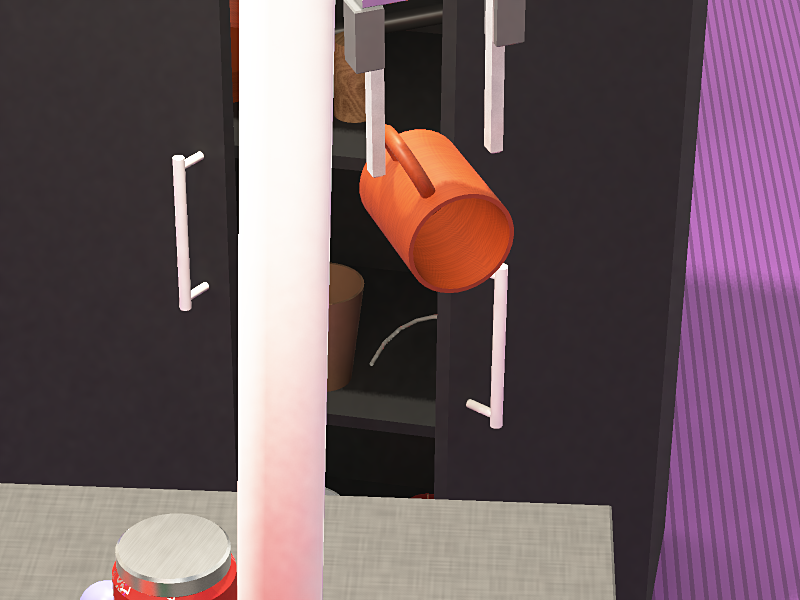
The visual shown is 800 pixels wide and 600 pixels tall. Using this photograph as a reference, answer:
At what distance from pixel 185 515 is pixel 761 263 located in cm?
192.3

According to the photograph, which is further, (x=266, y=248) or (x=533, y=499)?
(x=533, y=499)

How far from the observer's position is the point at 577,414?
2.128m

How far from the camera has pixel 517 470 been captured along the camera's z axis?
2.073m

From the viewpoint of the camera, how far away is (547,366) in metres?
2.052

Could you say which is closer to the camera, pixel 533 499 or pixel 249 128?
pixel 249 128

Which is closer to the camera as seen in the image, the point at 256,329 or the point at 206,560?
the point at 256,329

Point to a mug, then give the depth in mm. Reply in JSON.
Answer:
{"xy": [453, 230], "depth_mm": 1457}

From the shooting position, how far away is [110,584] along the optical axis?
1.562 metres

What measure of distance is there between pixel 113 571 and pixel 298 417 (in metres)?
0.475

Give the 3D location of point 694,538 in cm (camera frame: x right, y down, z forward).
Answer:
(35.3, 28.5, 270.6)

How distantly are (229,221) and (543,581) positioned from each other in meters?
0.591

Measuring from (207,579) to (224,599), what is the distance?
24 millimetres

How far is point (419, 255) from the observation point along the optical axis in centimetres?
143.9

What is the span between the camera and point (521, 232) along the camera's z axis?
1.939 meters

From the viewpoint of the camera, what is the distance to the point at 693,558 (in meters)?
2.672

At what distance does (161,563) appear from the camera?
1445mm

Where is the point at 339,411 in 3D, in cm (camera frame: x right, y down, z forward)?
(-6.3, 11.7, 236.4)
